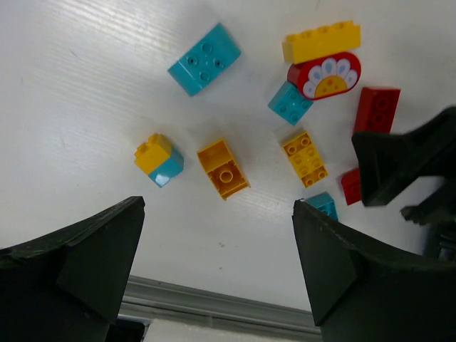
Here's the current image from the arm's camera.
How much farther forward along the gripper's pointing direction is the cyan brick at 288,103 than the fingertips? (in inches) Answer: About 5.9 inches.
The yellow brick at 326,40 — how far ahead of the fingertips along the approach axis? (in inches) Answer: About 6.7 inches.
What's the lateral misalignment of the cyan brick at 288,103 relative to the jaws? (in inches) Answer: Right by 2.6 inches.
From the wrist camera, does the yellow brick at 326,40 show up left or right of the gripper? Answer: Right.
